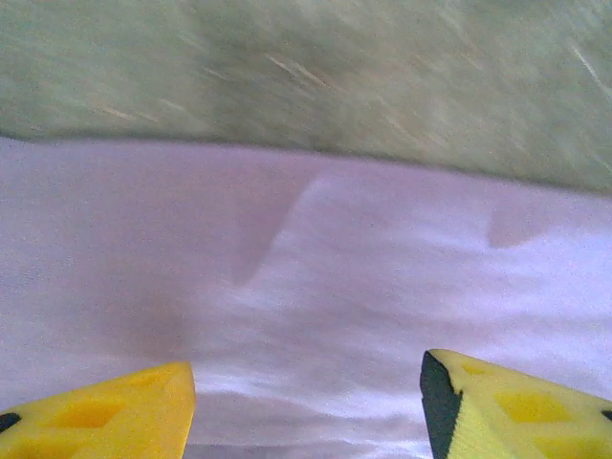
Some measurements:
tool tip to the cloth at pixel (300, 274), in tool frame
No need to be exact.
Left by 0 cm / up by 2 cm / forward by 2 cm

